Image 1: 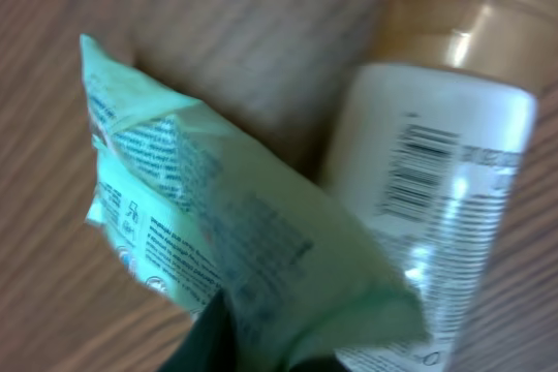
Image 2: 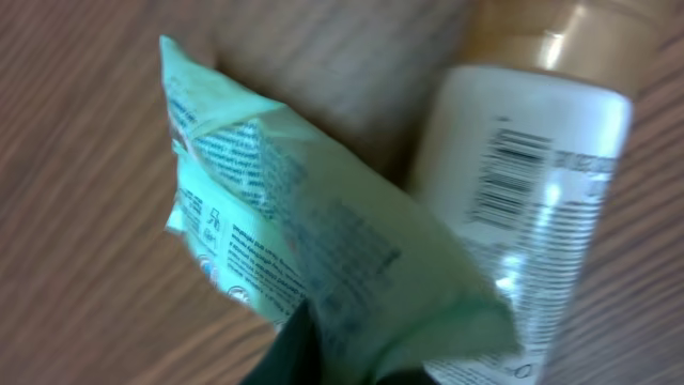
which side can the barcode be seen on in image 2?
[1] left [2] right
2
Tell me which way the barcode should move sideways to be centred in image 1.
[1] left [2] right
1
